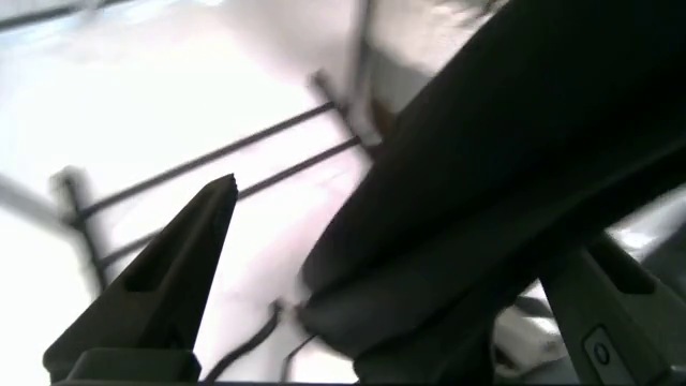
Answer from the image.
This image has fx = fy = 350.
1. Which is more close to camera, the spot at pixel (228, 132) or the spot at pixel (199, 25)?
the spot at pixel (228, 132)
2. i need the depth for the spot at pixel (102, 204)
85 cm
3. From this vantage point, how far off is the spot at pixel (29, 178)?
86 cm
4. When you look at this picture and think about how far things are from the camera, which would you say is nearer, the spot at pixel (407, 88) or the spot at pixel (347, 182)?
the spot at pixel (407, 88)
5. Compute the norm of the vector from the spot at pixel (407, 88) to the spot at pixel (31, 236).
93 cm
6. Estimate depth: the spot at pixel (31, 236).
80 cm
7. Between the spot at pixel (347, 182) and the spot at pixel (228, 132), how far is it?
36 cm
